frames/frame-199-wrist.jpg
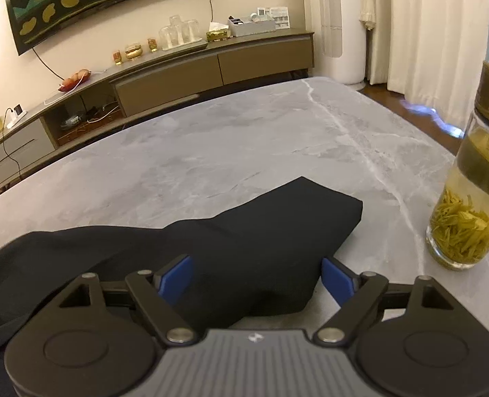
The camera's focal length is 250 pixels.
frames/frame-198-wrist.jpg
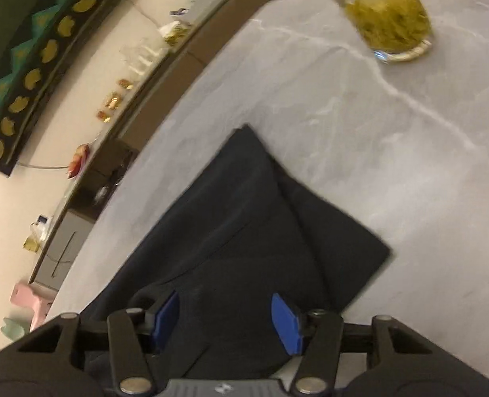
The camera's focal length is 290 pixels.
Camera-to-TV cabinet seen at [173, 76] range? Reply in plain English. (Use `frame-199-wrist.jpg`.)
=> From where the picture was taken, the TV cabinet seen at [173, 76] is about 122.1 cm away.
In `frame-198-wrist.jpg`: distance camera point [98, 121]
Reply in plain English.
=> The camera depth at point [98, 121] is 167.6 cm.
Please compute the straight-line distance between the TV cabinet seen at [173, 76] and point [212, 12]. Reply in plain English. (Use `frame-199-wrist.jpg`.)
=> From the TV cabinet seen at [173, 76] to point [212, 12] it is 58.3 cm.
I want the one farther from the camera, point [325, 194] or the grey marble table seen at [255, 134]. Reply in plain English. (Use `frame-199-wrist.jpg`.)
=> Comparing how far point [325, 194] and the grey marble table seen at [255, 134] are from the camera, the farther is the grey marble table seen at [255, 134].
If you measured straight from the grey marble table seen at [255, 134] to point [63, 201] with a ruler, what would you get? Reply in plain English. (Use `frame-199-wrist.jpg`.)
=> distance from the grey marble table seen at [255, 134] to point [63, 201] is roughly 29.9 cm
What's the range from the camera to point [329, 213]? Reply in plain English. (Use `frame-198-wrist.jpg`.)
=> As far as I can tell, point [329, 213] is 18.8 cm from the camera.
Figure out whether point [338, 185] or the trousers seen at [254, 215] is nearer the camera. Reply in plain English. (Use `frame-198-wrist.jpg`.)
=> Between the trousers seen at [254, 215] and point [338, 185], the one more in the foreground is point [338, 185].
